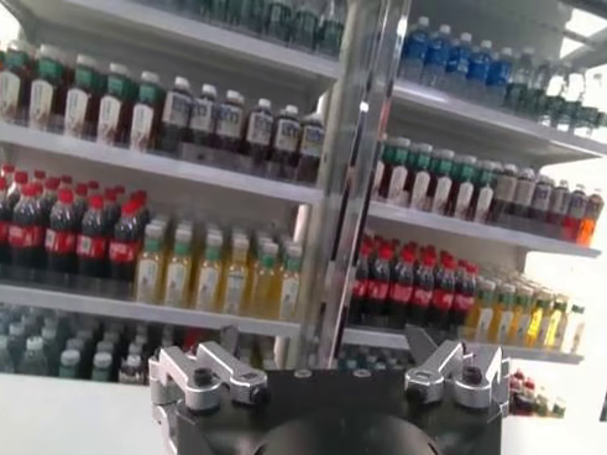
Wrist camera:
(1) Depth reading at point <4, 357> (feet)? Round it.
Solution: 3 ft
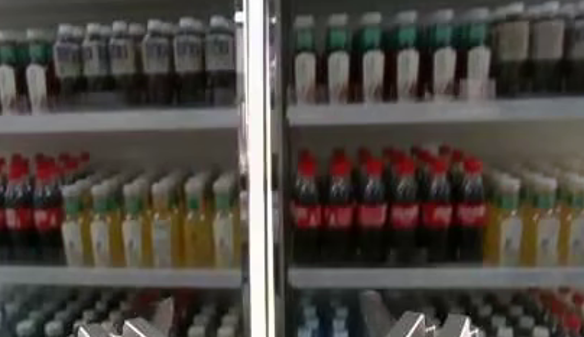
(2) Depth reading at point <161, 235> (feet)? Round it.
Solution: 2 ft
